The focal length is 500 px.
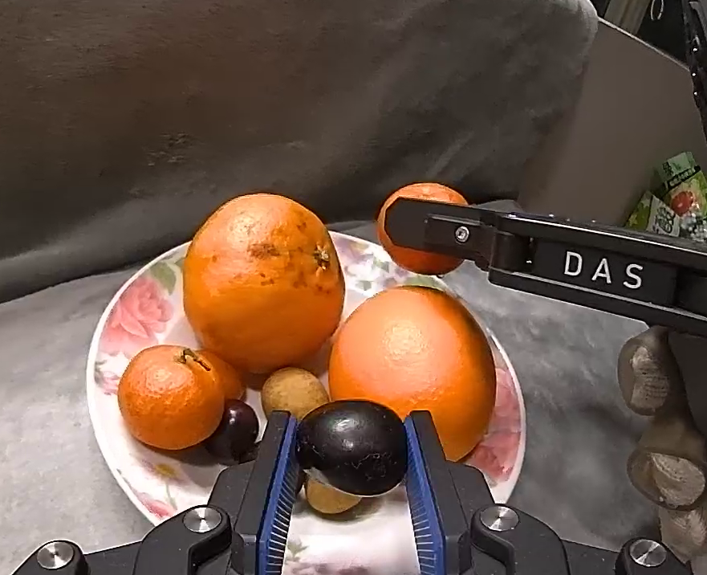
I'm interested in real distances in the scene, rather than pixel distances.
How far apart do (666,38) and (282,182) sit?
74.60 inches

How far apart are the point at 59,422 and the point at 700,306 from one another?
22.1 cm

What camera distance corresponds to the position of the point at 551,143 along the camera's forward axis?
420 millimetres

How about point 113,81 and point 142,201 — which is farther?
point 142,201

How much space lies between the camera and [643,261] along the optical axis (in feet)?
0.341

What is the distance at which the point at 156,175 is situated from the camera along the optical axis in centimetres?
23.9

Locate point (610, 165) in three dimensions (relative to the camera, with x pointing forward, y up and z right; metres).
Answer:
(0.522, 0.147, 0.307)

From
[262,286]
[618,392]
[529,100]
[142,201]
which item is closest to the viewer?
[262,286]

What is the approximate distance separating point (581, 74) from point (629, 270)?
338mm

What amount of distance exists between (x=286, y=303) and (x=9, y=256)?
6.13 inches

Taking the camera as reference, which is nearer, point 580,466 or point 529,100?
point 580,466

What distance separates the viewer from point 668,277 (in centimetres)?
10.1

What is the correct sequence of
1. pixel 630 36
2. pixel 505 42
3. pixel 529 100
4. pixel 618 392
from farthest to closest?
pixel 630 36, pixel 529 100, pixel 505 42, pixel 618 392

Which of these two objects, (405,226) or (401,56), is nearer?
(405,226)

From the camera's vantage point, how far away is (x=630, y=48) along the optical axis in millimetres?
389

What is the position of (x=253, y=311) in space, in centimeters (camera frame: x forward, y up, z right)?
(17.5, -0.9, -3.6)

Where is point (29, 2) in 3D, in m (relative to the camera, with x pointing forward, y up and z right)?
(0.135, 0.110, -0.123)

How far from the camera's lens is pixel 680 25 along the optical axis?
135.2cm

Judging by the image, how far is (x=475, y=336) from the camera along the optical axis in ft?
0.585

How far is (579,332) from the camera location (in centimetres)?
30.0

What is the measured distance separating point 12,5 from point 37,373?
0.154 metres

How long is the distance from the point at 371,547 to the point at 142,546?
10.0 cm

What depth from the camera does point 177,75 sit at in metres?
0.201
